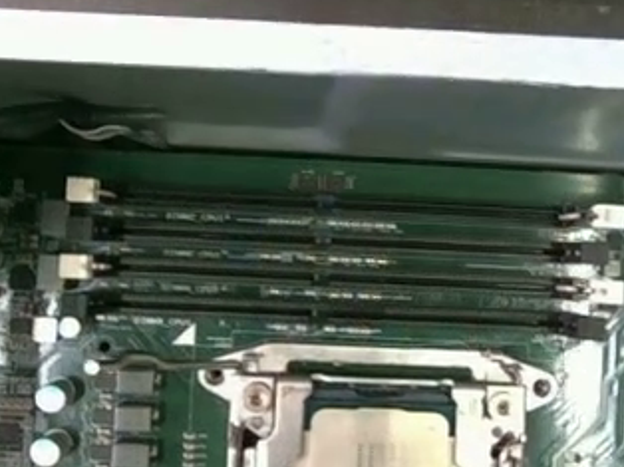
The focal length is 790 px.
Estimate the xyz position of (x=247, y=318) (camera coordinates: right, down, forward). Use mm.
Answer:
(-18, 24, 225)

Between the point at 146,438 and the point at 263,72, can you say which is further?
the point at 146,438

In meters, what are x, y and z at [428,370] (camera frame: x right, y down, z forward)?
(0.033, 0.039, 0.225)

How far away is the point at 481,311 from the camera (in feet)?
0.736

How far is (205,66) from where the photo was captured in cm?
8.0

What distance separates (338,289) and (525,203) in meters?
0.059

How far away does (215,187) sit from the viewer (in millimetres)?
227

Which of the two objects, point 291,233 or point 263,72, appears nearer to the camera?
point 263,72

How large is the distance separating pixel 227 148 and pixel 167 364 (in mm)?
64

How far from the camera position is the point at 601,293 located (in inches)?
8.24

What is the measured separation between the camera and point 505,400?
220mm

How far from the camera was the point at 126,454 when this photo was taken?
0.719 feet

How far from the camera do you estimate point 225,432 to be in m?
0.226

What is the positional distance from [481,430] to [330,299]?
0.056 m

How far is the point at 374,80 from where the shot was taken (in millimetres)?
83

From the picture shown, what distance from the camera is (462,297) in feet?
0.737

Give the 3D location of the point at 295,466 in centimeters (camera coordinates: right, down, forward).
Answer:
(-0.5, 6.4, 21.9)

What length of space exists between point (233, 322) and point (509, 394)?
0.081m

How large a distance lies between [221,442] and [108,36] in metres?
0.166

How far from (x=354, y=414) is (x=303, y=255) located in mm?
47
